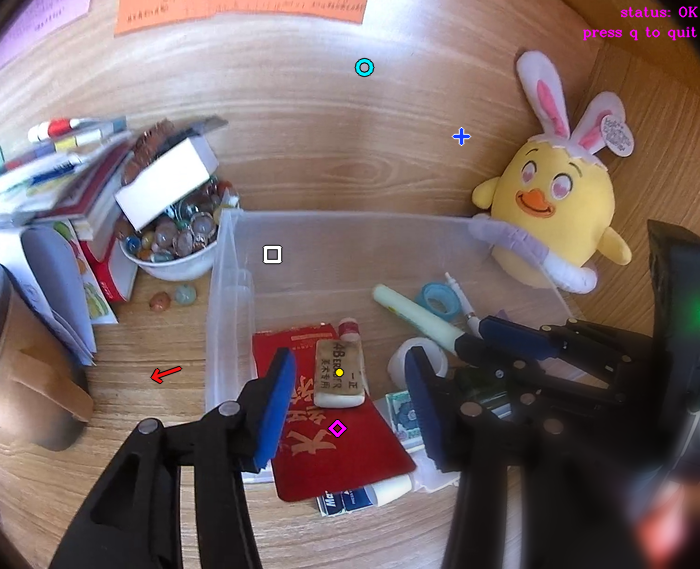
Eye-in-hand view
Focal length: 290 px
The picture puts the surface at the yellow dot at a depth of 0.14 meters.
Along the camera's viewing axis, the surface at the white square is 0.21 meters out.
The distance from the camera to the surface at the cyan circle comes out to 0.20 meters.
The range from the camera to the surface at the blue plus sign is 0.27 meters.
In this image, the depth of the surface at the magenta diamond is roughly 0.11 meters.
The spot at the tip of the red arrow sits 0.17 meters from the camera.
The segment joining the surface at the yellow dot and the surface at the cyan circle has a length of 0.24 meters.
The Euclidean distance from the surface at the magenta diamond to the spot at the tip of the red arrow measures 0.15 meters.
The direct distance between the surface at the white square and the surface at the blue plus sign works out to 0.24 meters.
